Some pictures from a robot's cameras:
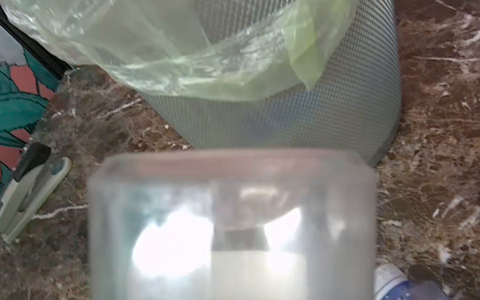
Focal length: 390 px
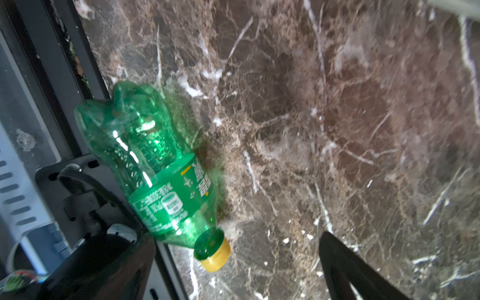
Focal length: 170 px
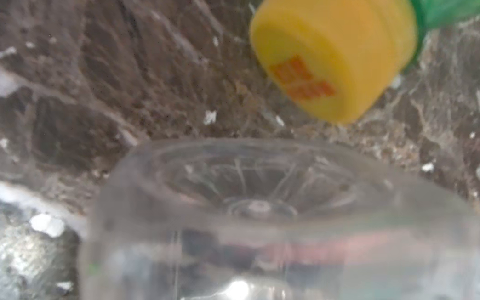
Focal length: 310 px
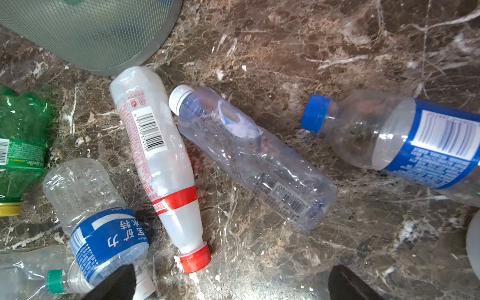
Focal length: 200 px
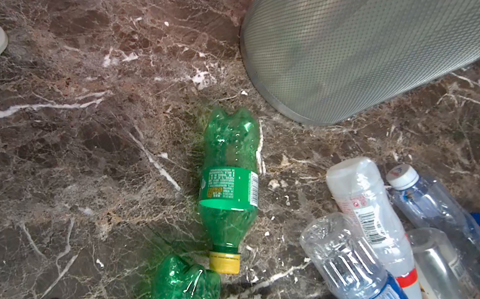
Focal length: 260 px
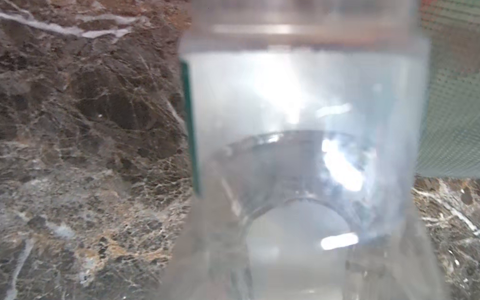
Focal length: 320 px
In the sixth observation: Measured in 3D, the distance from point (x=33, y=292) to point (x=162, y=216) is 74 millimetres.
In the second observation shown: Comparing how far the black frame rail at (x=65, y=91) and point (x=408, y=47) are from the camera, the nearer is the black frame rail at (x=65, y=91).
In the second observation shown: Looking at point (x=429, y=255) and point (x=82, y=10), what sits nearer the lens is point (x=82, y=10).
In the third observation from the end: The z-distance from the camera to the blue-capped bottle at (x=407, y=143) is 143 millimetres.
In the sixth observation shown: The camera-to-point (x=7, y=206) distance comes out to 207 millimetres.
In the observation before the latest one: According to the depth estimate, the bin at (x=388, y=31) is 242 millimetres from the camera.
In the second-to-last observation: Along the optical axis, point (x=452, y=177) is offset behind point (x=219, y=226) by 248 millimetres.
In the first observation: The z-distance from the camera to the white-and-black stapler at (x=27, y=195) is 605 millimetres.
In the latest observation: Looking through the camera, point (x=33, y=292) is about 206 millimetres away.
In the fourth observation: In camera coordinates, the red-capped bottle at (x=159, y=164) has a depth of 184 millimetres.
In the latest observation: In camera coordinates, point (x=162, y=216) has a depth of 224 millimetres.
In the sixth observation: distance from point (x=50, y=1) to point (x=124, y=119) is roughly 76 millimetres
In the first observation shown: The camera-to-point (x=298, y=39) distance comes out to 229 millimetres.
